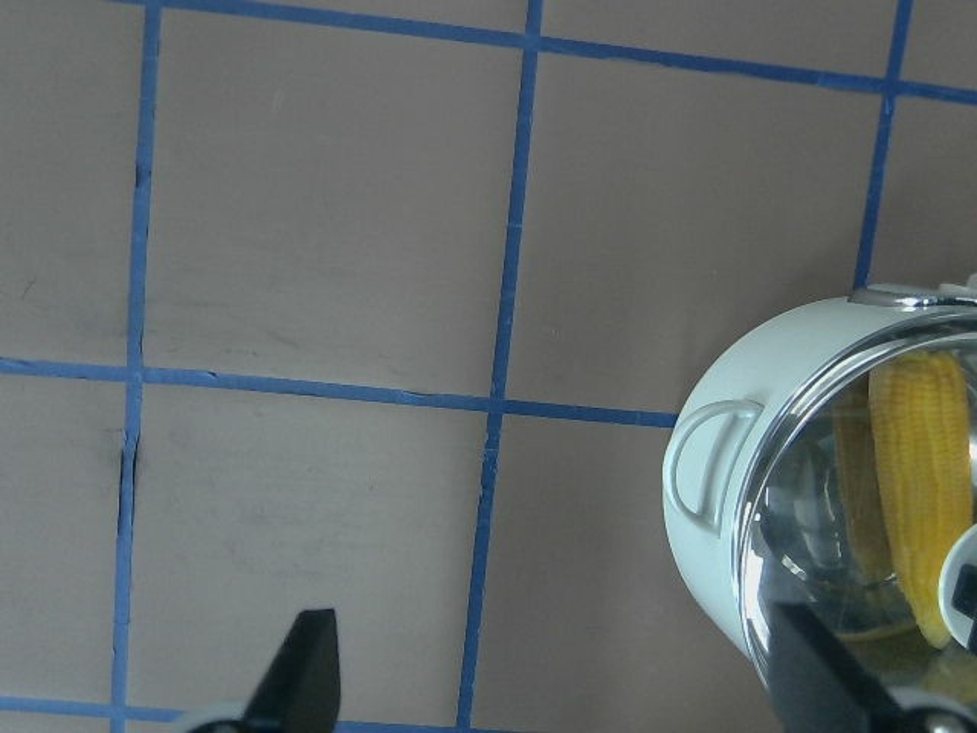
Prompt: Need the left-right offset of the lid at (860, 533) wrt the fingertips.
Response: right by 22.4 centimetres

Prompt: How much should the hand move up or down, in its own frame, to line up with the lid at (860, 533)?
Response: down by 8.0 centimetres

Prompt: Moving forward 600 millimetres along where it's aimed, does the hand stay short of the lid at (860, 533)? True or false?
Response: false

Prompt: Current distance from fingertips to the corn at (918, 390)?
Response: 33.6 centimetres

